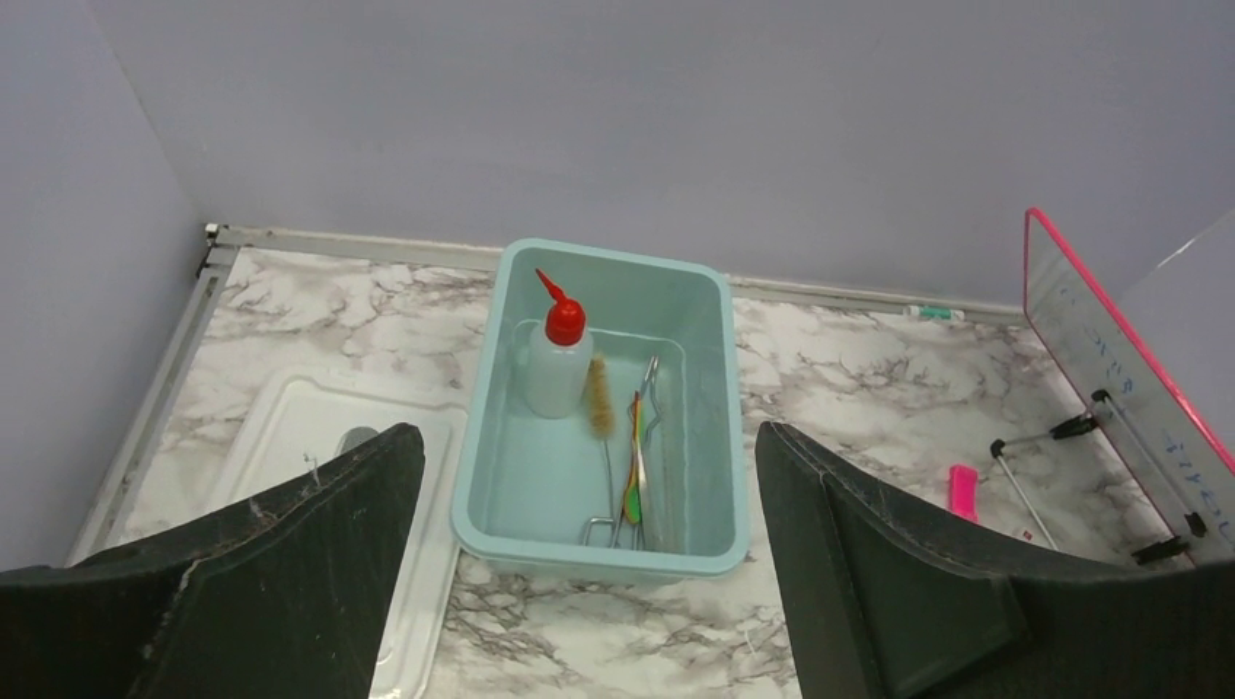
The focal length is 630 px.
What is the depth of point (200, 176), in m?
0.66
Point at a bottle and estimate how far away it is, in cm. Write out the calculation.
Position in the image: (559, 353)
Opposite edges: (531, 342), (592, 349)
Span in pixels = √((592 - 531)² + (349 - 342)²) = 61 px
True span ≈ 5.5 cm
Depth = focal length · true span / span in pixels = 630 · 5.5 / 61 = 56.8 cm
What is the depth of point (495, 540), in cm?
42.1
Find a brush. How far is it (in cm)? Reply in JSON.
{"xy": [602, 421], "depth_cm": 63.6}
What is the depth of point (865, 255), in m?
0.79
